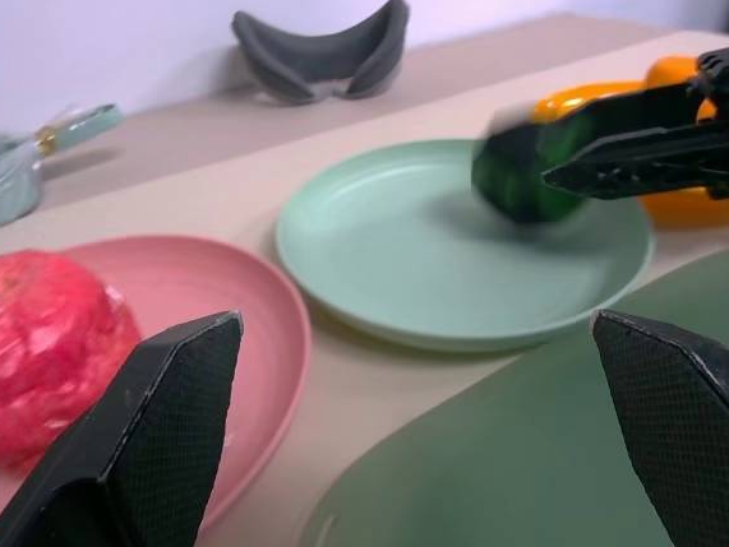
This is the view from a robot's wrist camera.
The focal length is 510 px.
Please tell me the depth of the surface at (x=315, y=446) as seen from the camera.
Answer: 186 mm
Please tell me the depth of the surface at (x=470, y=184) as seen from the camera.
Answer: 329 mm
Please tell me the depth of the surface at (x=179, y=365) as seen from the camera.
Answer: 73 mm
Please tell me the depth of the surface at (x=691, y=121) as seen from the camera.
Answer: 240 mm
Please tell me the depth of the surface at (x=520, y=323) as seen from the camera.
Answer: 225 mm
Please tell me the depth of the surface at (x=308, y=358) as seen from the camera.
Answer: 198 mm
